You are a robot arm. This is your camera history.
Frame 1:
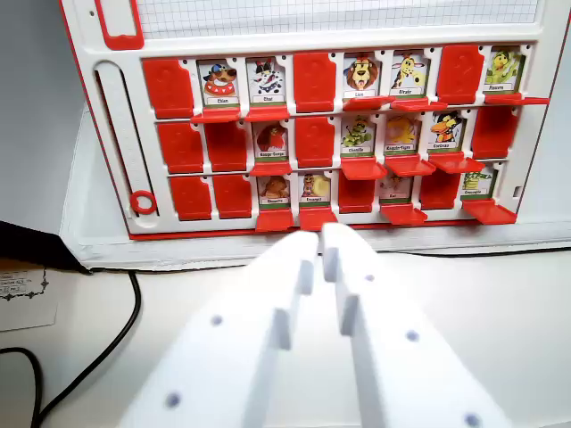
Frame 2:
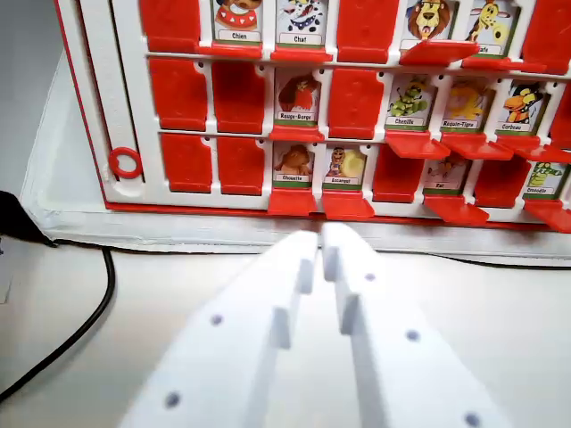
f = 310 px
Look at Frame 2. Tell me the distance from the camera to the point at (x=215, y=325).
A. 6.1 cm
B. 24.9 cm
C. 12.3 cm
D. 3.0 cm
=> A
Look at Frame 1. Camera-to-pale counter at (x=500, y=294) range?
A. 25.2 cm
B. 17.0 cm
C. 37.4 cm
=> A
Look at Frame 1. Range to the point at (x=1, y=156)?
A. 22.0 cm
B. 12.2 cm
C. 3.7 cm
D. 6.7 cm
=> A
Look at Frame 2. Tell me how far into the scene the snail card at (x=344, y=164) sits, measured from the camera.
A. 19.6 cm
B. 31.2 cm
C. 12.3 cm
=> A
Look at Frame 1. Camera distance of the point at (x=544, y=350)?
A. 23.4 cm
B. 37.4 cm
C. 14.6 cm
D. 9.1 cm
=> A
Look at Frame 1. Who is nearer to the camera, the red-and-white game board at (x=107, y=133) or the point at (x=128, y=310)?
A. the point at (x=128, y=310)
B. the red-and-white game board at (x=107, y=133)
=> B
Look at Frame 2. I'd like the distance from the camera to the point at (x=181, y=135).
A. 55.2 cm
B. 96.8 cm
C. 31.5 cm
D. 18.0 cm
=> D
